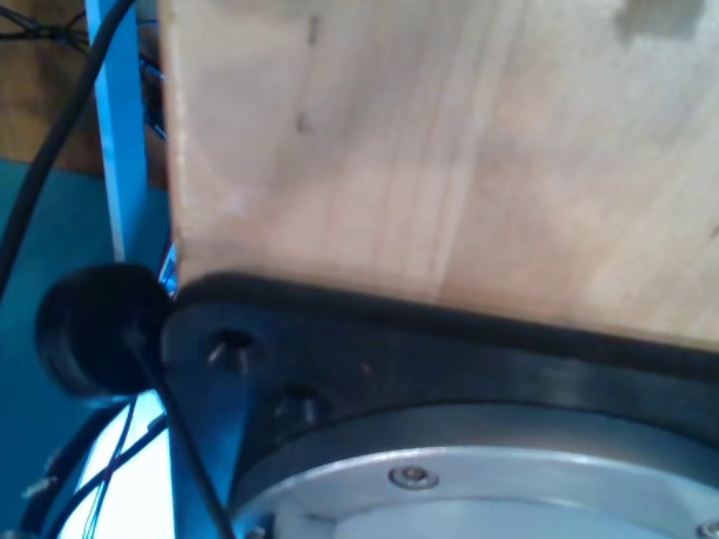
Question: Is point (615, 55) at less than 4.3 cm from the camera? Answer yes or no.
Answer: no

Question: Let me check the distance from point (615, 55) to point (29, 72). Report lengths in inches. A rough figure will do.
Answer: around 40 in

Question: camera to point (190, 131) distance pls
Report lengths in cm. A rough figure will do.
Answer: around 11 cm

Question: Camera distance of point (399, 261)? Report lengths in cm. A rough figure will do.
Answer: around 13 cm

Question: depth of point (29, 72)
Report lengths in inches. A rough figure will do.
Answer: around 39 in

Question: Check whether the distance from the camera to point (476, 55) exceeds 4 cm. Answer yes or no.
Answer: yes

